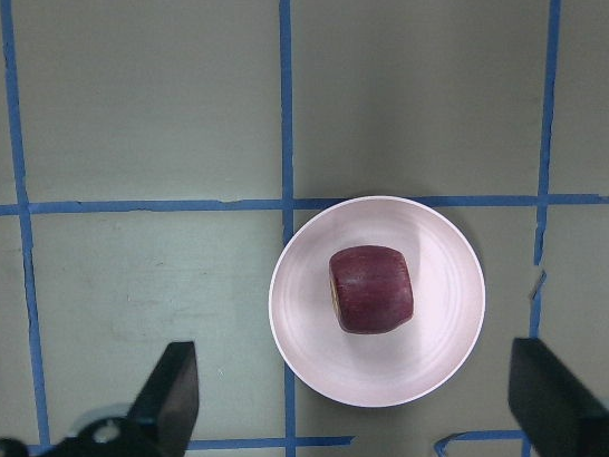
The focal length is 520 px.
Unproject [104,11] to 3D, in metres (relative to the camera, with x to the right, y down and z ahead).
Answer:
(-0.173, -0.188, 0.453)

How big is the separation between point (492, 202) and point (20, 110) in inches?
17.12

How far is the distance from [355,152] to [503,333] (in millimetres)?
230

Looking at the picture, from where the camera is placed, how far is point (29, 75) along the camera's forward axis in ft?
1.509

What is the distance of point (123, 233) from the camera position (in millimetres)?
484

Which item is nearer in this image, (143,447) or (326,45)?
(143,447)

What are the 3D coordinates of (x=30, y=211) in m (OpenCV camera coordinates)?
(-0.249, -0.016, 0.479)

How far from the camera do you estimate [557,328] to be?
0.507 metres

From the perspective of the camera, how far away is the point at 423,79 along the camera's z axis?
46.8 cm

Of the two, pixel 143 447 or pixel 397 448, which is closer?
pixel 143 447

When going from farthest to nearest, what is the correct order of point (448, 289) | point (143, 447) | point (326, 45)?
point (448, 289) > point (326, 45) > point (143, 447)

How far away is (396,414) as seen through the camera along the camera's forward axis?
51.9cm

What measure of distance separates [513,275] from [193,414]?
1.394ft

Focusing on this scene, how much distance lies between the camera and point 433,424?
521 mm

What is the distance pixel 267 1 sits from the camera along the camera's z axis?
1.491 ft

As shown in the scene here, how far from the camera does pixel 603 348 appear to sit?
512mm

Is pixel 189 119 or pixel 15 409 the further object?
pixel 15 409

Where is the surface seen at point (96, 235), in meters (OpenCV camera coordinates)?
(-0.191, 0.007, 0.484)

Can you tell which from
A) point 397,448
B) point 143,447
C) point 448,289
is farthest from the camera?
point 397,448

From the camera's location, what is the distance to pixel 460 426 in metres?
0.522

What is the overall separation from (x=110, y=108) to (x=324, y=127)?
0.190m

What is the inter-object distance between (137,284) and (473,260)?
1.017ft

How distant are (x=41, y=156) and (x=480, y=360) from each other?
1.490ft
